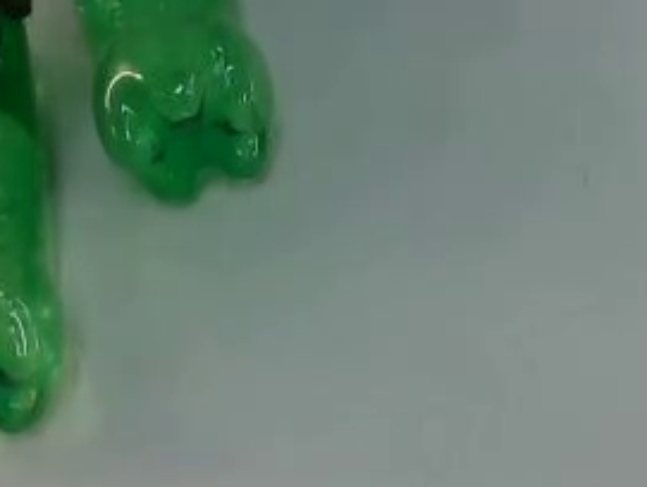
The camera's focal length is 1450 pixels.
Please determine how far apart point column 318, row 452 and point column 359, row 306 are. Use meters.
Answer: approximately 0.057 m
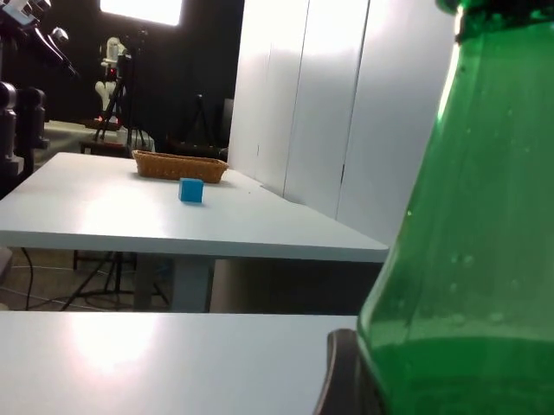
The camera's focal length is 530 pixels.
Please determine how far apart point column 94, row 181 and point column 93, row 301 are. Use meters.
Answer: approximately 1.142 m
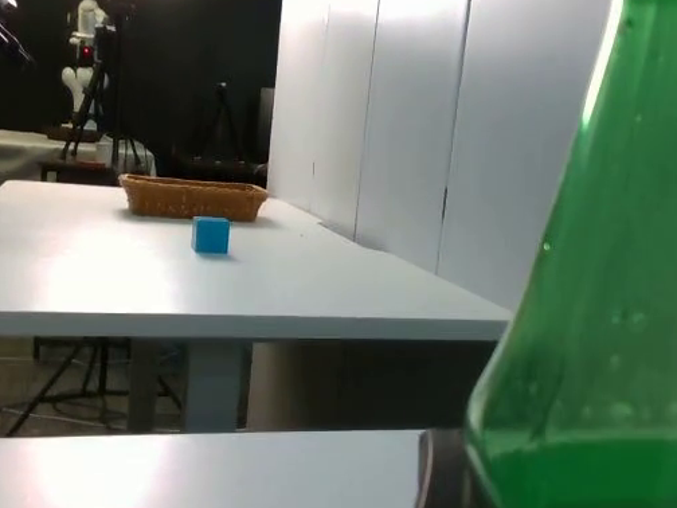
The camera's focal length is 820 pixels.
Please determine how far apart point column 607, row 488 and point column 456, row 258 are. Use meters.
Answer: approximately 1.072 m
